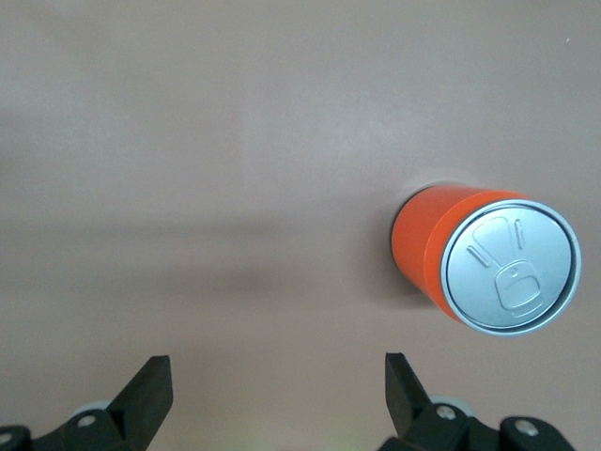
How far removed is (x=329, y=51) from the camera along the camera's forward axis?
1.879 ft

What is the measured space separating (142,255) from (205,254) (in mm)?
110

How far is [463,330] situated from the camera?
2.133 ft

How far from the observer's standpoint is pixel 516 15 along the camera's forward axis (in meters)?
0.56

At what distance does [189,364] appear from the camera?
26.01 inches

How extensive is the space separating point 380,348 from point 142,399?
58.9cm

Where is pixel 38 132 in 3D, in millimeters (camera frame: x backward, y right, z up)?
(-592, -436, 155)

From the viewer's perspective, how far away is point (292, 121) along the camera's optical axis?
591mm

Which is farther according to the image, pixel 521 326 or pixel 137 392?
pixel 521 326

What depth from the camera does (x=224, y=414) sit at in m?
0.68

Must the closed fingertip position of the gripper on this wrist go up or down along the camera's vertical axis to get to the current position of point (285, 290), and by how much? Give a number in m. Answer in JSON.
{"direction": "down", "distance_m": 0.052}

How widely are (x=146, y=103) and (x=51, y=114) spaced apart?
6.25 inches

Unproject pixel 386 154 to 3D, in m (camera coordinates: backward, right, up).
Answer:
(-0.599, 0.138, 0.119)

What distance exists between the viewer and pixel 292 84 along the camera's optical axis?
581 mm

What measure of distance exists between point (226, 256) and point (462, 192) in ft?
1.27

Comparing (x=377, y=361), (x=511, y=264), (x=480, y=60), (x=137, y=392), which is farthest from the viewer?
(x=377, y=361)

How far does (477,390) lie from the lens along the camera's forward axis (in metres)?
0.67

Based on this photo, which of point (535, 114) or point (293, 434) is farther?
point (293, 434)

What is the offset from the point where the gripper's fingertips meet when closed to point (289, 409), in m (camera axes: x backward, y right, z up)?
(-0.512, -0.014, -0.281)

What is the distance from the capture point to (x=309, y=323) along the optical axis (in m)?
0.65

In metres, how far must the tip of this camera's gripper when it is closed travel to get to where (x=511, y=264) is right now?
0.36

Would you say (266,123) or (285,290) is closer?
(266,123)

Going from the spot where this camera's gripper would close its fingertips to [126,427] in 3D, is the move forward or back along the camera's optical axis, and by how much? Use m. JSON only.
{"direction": "back", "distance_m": 0.049}

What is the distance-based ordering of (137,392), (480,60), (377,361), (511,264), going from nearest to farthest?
(137,392) < (511,264) < (480,60) < (377,361)

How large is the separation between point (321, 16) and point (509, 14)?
29.4cm

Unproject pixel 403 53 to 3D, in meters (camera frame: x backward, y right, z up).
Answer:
(-0.573, 0.159, 0.276)
